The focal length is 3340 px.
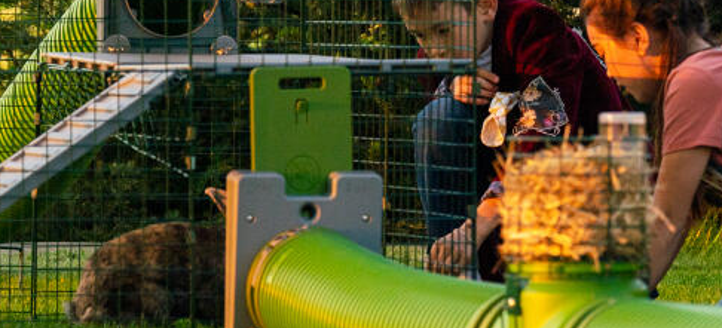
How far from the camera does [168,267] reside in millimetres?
11118

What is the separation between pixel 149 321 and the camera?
38.6ft

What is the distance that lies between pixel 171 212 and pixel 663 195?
9.84m

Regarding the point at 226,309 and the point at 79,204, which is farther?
the point at 79,204

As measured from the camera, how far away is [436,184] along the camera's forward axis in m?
13.1

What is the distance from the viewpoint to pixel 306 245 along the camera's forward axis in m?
9.91

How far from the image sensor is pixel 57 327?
1172 cm

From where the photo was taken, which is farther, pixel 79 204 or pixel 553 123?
pixel 79 204

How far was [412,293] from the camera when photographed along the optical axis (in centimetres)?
878

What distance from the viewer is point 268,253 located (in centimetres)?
1014

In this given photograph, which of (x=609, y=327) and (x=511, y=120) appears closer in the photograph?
(x=609, y=327)

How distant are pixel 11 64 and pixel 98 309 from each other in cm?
679

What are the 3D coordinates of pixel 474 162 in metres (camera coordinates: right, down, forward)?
(0.39, 0.00, 11.38)

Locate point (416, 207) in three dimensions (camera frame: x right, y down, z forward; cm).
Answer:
(30, 23, 1790)

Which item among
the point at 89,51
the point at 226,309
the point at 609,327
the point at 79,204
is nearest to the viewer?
the point at 609,327

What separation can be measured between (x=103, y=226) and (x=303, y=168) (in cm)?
723

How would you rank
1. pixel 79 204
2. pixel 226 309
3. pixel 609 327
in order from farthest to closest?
pixel 79 204 > pixel 226 309 > pixel 609 327

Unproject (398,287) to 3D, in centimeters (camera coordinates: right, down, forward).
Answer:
(10, 33, 893)

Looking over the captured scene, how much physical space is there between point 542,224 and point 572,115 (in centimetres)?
415

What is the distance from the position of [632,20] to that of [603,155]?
2.84 m

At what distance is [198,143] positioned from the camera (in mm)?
17872

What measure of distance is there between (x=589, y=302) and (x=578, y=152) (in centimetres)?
38

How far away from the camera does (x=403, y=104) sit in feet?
60.1
